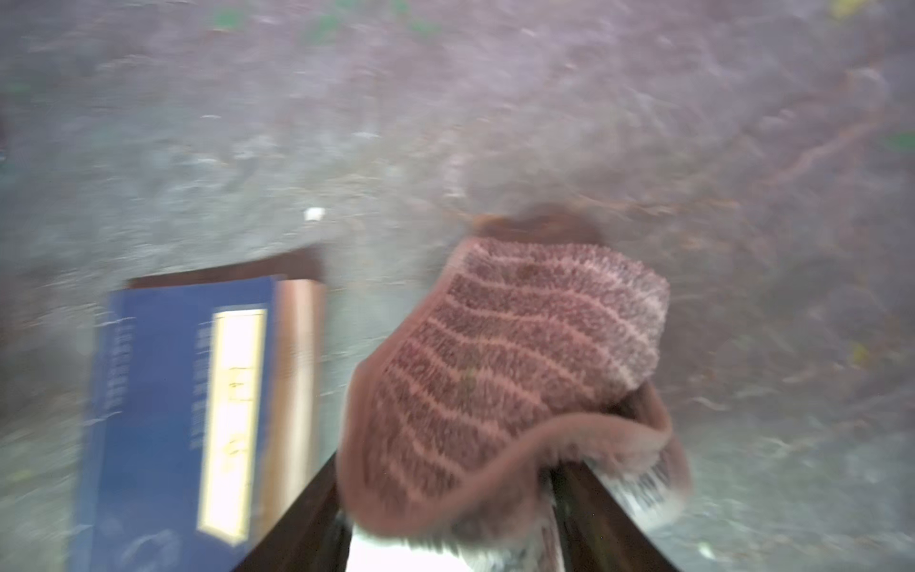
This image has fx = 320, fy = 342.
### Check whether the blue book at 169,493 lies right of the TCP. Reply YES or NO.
NO.

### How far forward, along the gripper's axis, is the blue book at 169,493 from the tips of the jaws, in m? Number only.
0.035

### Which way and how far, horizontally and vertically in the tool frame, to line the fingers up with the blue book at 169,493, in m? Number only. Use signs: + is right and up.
[-0.141, -0.071]

